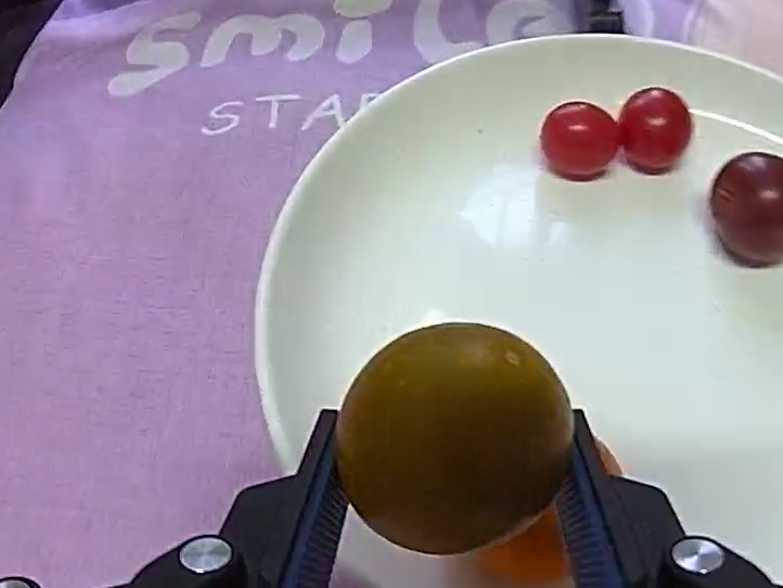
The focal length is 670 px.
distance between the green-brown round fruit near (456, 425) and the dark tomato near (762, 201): 7in
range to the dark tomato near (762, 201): 8in
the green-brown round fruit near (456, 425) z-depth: 4in
